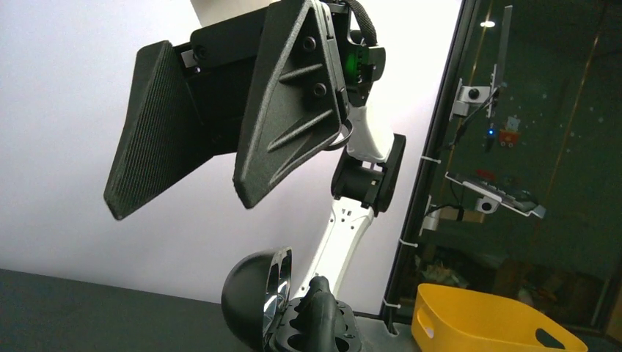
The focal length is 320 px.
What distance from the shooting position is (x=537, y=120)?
2.53 meters

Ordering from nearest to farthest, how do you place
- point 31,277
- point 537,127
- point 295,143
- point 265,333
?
point 265,333 < point 295,143 < point 31,277 < point 537,127

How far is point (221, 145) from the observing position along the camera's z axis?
0.598 ft

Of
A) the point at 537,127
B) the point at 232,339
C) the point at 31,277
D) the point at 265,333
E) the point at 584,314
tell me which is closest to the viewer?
the point at 265,333

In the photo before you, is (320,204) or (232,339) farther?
(320,204)

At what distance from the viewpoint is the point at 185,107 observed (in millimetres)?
163

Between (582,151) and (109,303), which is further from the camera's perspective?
(582,151)

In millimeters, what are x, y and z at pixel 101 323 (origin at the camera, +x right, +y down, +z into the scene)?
(-382, 262, 569)

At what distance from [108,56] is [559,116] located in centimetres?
305.0

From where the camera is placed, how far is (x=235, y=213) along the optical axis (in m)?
0.71

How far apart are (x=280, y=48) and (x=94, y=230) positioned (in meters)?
0.75

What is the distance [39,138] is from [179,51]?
70.4 centimetres

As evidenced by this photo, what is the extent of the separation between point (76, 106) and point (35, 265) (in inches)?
14.22

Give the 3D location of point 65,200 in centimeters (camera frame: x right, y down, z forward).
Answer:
(-53.4, 4.7, 68.0)

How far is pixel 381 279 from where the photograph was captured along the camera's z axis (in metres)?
0.78

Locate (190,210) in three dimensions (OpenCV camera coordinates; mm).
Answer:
(-273, 71, 704)

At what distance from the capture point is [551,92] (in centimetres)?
249.8

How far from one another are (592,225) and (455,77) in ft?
9.53

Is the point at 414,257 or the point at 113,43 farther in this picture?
the point at 414,257

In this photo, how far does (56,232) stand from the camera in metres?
0.69

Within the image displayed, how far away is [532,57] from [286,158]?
3028 mm

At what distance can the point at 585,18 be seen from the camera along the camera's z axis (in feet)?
7.94

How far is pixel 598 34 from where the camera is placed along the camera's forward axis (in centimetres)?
243.7
